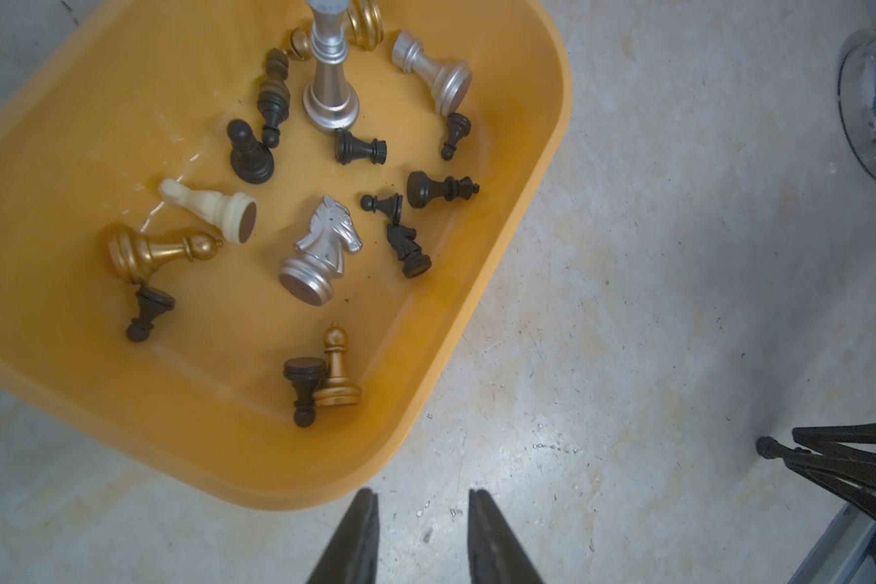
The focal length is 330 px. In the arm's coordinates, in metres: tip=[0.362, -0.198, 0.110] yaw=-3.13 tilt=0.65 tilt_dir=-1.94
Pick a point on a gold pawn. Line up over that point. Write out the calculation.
Gold pawn: pixel (137, 255)
Spot straight below the gripper: (387, 459)
Gap right in the image ≈ -0.106 m
Gap up in the image ≈ 0.078 m
Image right, in the arm's axes = (cos(yaw), sin(yaw)) = (cos(-3.13), sin(-3.13)) = (-1.000, -0.012)
Image up, in the arm's axes = (-sin(yaw), cos(yaw)) = (0.012, -1.000)
Move = gap right · image right + gap up · image up = -0.106 · (-1.000, -0.012) + 0.078 · (0.012, -1.000) = (0.107, -0.077) m
Target = tip + move = (0.362, -0.198) + (0.107, -0.077) = (0.469, -0.275) m
Distance to move = √(0.107² + (-0.077)²) = 0.132 m
Lined up before the move (within 0.02 m)? 0.132 ≥ 0.02, so no
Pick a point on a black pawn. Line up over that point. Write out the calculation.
Black pawn: pixel (252, 161)
Spot straight below the gripper: (387, 459)
Gap right in the image ≈ -0.062 m
Gap up in the image ≈ 0.129 m
Image right, in the arm's axes = (cos(yaw), sin(yaw)) = (cos(-3.13), sin(-3.13)) = (-1.000, -0.012)
Image up, in the arm's axes = (-sin(yaw), cos(yaw)) = (0.012, -1.000)
Move = gap right · image right + gap up · image up = -0.062 · (-1.000, -0.012) + 0.129 · (0.012, -1.000) = (0.064, -0.128) m
Target = tip + move = (0.362, -0.198) + (0.064, -0.128) = (0.426, -0.326) m
Distance to move = √(0.064² + (-0.128)²) = 0.143 m
Lined up before the move (within 0.02 m)? 0.143 ≥ 0.02, so no
